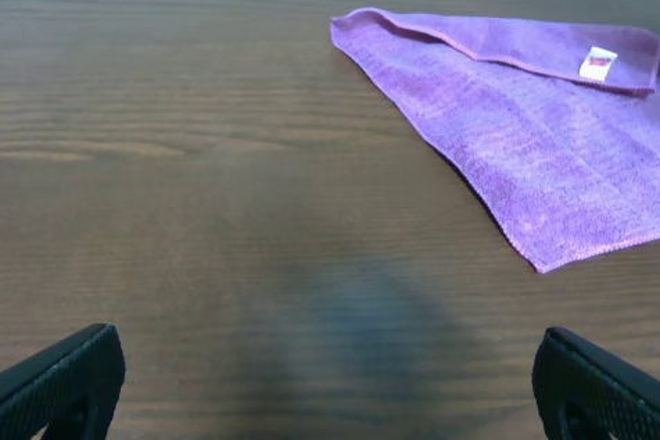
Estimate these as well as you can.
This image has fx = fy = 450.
The gap between the jaw tips and the mauve cloth at pixel <601, 161> is about 30.6 centimetres.
The lateral move that lines the hand up with the small white tag at pixel <601, 58> is 24.6 centimetres to the right.
In the gripper's forward direction, the gap from the tips to the small white tag at pixel <601, 58> measures 34.0 centimetres.
